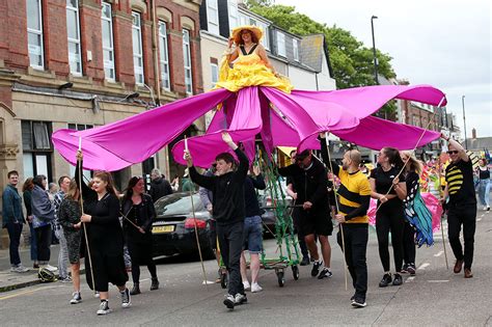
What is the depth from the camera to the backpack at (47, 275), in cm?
1339.1
